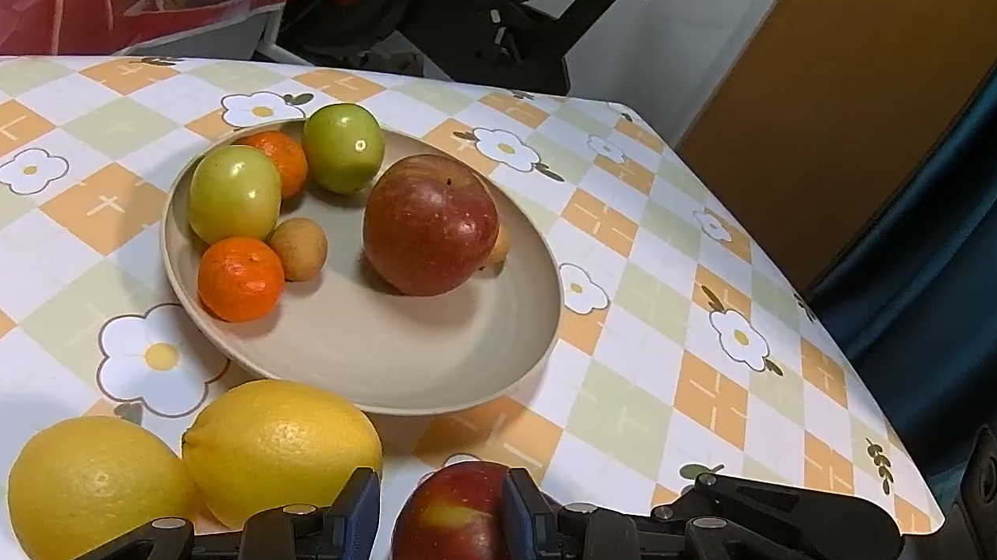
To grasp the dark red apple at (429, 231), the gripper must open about 6.7 centimeters.
